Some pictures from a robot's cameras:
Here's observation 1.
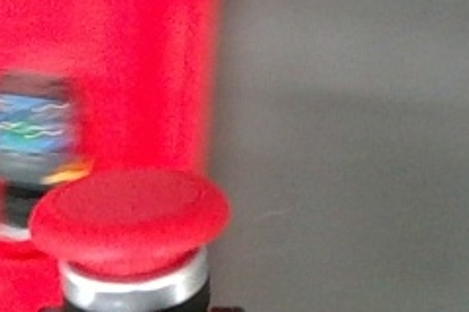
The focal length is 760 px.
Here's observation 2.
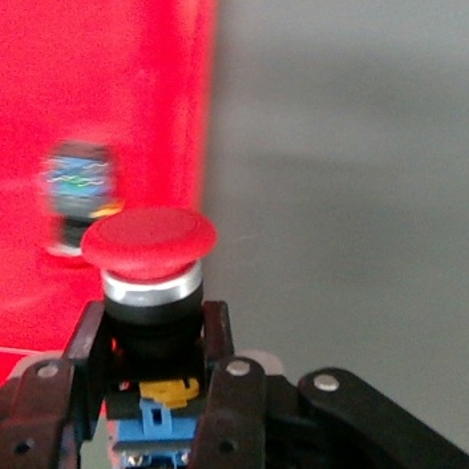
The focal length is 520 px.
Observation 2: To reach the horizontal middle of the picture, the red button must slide right.
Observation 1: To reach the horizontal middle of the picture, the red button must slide right.
